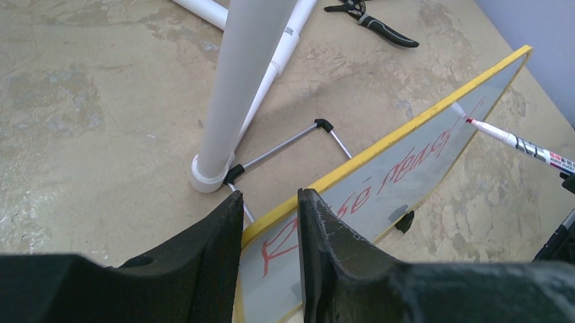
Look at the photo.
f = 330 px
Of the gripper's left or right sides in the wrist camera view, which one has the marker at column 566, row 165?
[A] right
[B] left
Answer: A
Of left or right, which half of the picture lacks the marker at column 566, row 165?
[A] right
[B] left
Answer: B
